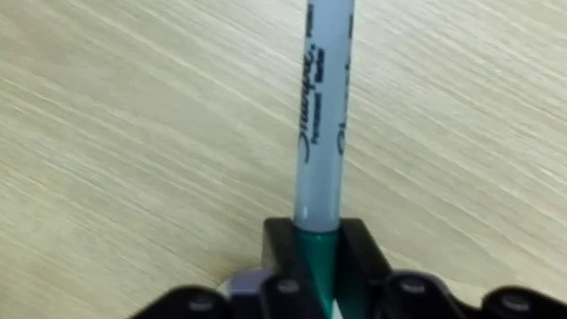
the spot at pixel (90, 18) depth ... 382mm
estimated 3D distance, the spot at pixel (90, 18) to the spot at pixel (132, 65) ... 39mm
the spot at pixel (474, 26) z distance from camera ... 388mm
